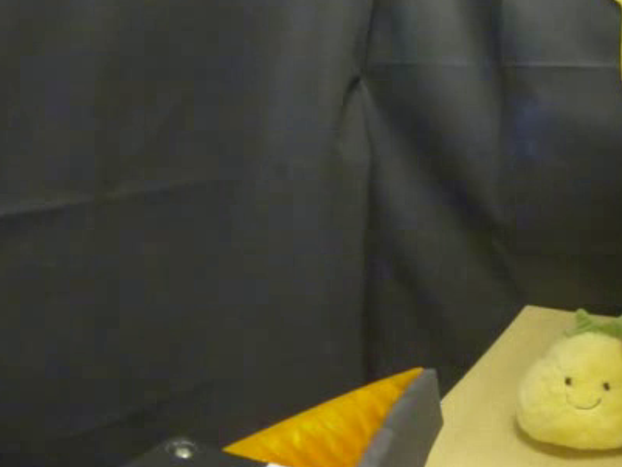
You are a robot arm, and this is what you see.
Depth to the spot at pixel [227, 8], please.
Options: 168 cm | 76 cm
76 cm
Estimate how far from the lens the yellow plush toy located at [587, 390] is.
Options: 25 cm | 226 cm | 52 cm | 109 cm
52 cm
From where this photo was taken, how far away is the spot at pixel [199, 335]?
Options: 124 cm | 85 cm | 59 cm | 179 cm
85 cm
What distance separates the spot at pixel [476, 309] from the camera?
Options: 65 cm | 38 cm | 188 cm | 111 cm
111 cm
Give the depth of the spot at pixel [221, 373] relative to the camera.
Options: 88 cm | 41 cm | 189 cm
88 cm
